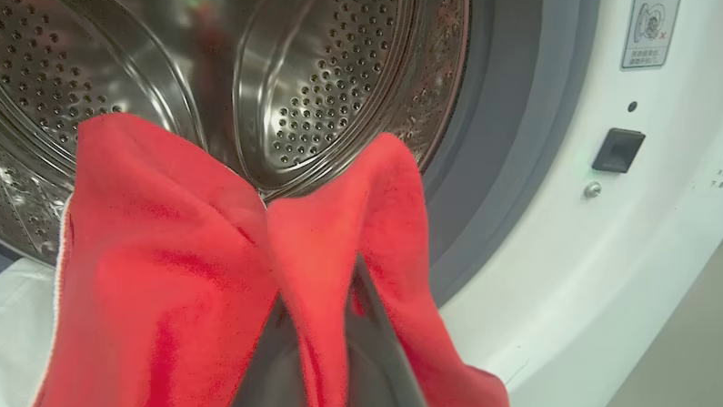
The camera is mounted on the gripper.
> Find the distance between the spot at pixel [300, 29] and the gasket near [527, 144]. Give it in centimeters. No need to be exact. Leave out the unit.
34
> How much more depth does the spot at pixel [265, 61] have than the gasket near [527, 144]? Give it in centimeters. No need to be exact. Leave out the unit.
26
> How much farther than the spot at pixel [590, 26] is the spot at pixel [580, 402] from the camera? Give it in centimeters. No need to be exact. Leave out the unit.
13
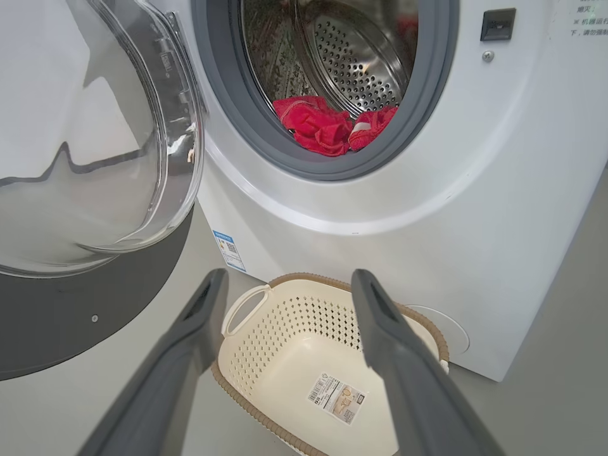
> Find the distance between the basket near [280, 329] and the spot at pixel [254, 439]. Give it in centimeters. No need to be exact. Leave out the unit.
17
> How much more depth does the small blue sticker near [229, 251] have than the basket near [280, 329]? Give it in centimeters. No need to be exact. Leave out the unit.
16
